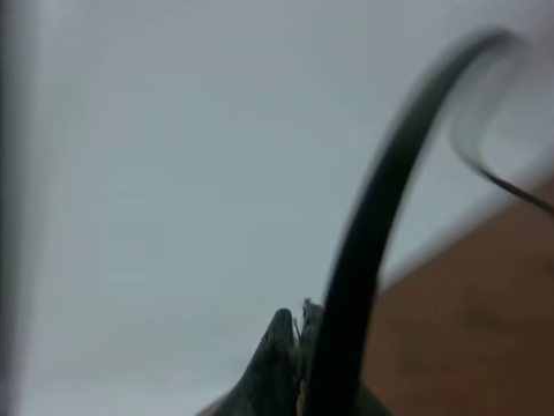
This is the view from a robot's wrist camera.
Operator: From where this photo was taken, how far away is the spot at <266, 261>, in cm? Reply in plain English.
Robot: The spot at <266, 261> appears at a camera distance of 37.7cm.
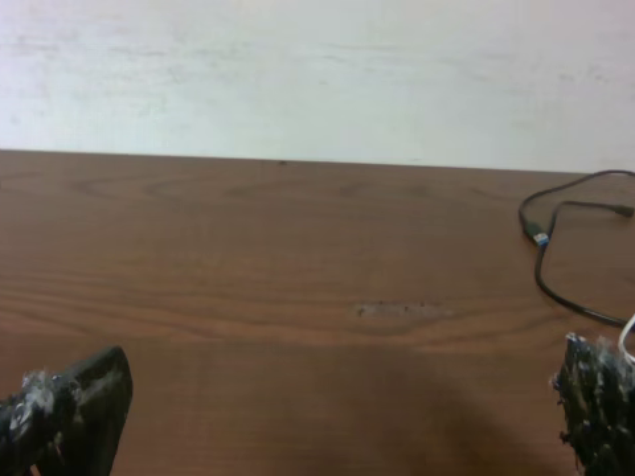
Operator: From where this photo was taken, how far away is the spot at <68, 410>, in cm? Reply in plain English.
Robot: The spot at <68, 410> appears at a camera distance of 7.6cm.
